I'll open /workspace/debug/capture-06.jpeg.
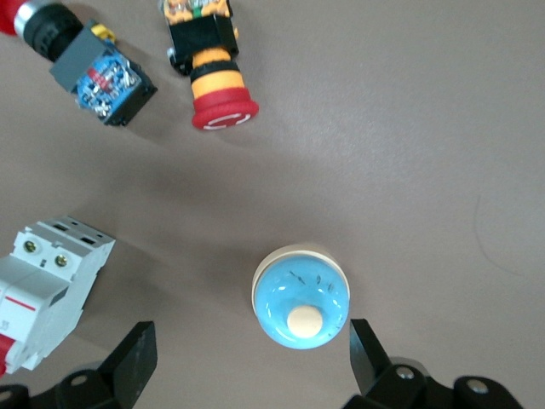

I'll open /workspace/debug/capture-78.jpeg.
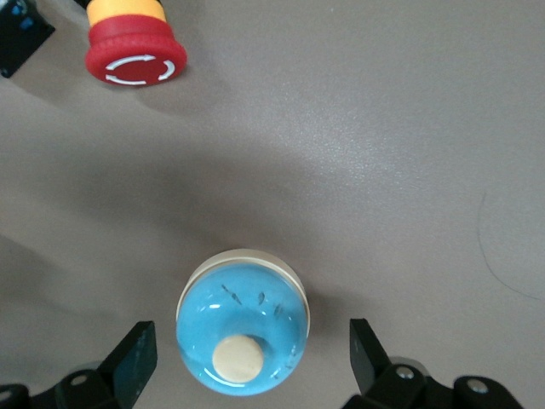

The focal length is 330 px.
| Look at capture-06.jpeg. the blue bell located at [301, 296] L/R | right |
